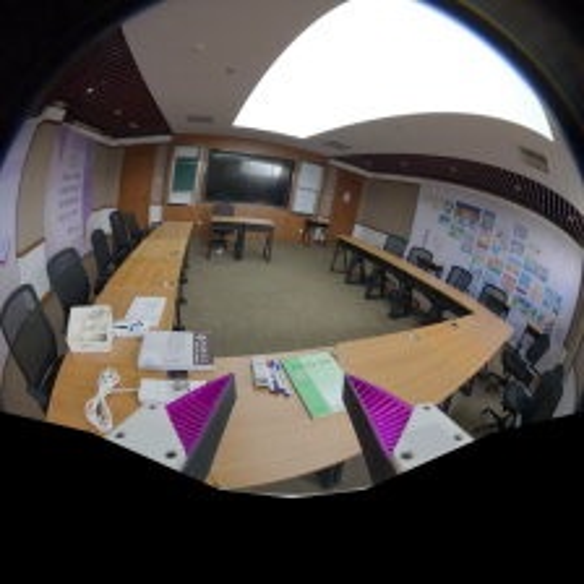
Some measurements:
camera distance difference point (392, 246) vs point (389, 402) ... 4.42 meters
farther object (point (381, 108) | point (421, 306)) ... point (421, 306)
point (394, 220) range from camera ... 5.75 meters
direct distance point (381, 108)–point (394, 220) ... 4.38 meters
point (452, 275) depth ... 3.03 meters
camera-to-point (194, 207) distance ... 4.97 meters
